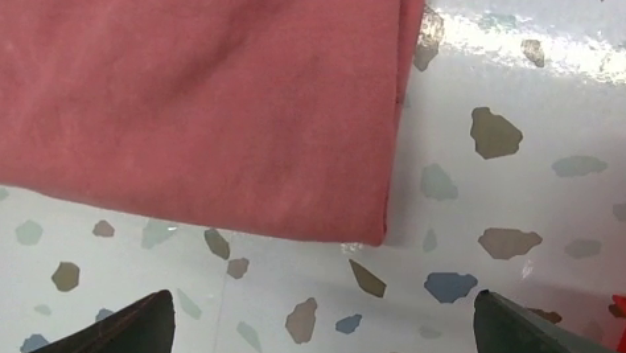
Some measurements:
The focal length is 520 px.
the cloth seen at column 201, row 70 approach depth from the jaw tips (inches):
2.9
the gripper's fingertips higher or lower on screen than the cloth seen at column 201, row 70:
lower
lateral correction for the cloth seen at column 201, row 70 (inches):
1.6 to the left
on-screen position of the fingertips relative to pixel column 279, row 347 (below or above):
above
